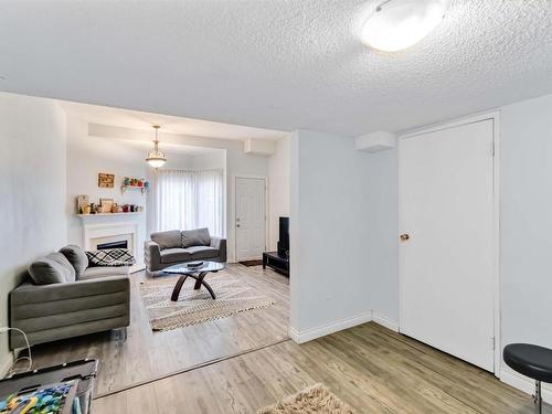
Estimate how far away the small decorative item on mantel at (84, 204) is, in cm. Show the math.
Opposite edges: (83, 194), (83, 214)
True span: about 33.1 cm
Span in the image = 214 - 194 = 20 px
Focal length: about 260 px
Distance = focal length * true span / span in the image = 260 * 33.1 / 20 = 430.3 cm
